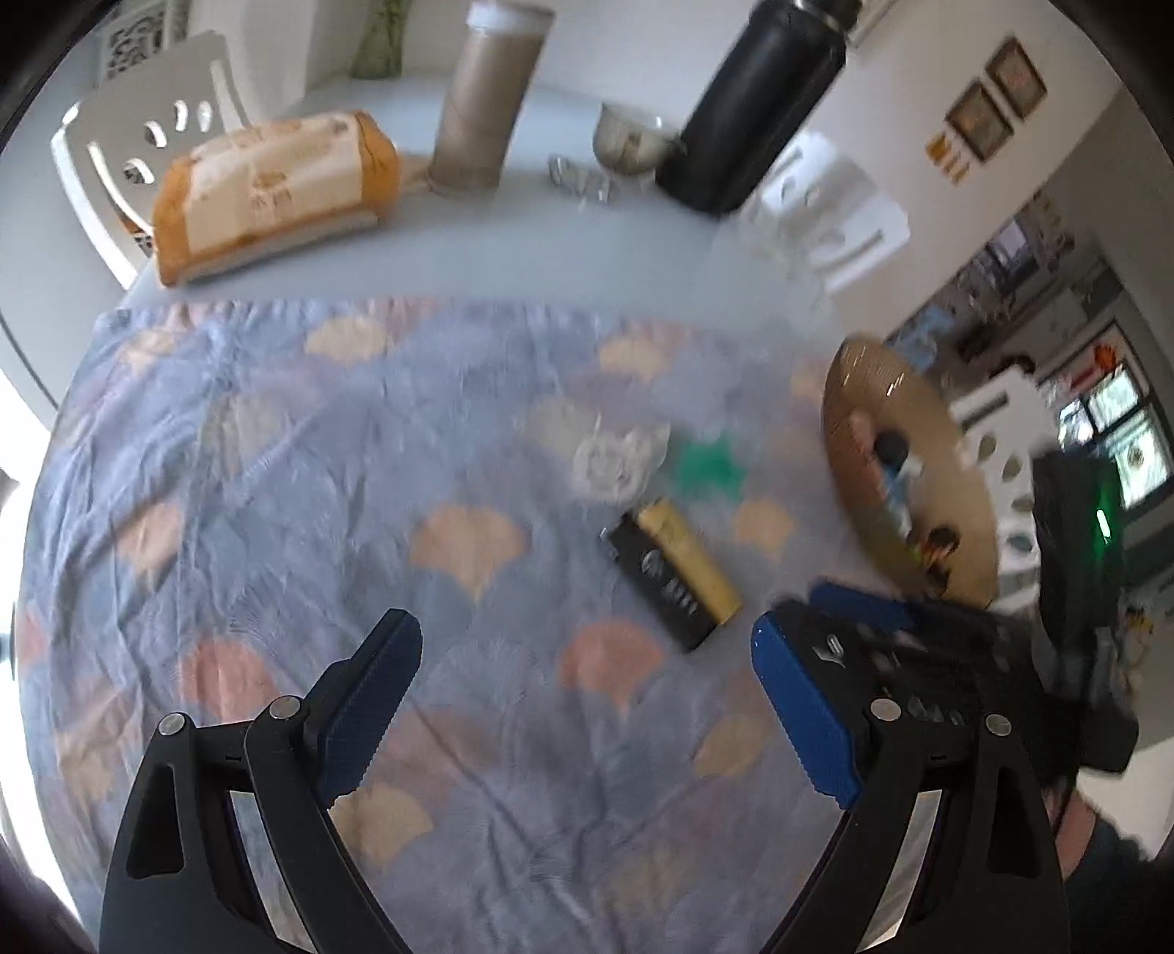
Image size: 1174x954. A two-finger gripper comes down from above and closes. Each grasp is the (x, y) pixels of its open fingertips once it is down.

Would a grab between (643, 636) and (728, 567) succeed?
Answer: Yes

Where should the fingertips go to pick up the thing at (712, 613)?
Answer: [[627, 610], [705, 540]]

